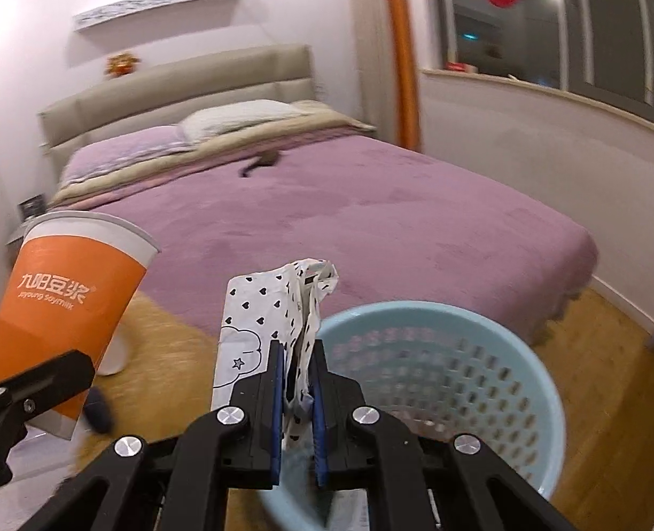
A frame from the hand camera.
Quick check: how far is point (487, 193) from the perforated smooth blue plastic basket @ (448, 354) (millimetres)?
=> 856 millimetres
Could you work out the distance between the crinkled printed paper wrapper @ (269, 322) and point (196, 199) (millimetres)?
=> 1113 millimetres
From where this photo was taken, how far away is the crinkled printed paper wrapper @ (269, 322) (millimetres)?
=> 145 millimetres
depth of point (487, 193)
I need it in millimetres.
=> 1006 millimetres
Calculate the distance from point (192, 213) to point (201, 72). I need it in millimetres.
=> 1320 millimetres
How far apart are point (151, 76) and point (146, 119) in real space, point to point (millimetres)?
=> 297 millimetres
